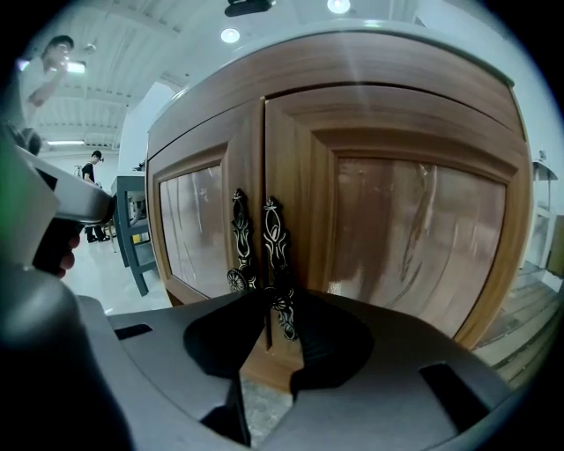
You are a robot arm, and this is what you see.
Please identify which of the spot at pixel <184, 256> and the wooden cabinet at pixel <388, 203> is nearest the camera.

The wooden cabinet at pixel <388, 203>

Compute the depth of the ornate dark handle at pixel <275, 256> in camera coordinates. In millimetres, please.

About 100 mm

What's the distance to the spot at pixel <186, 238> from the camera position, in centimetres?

About 16.5 cm

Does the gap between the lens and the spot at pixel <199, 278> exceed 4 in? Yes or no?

Yes

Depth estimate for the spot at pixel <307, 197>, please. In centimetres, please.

About 8.6 cm

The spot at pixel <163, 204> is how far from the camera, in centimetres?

About 18.6 cm

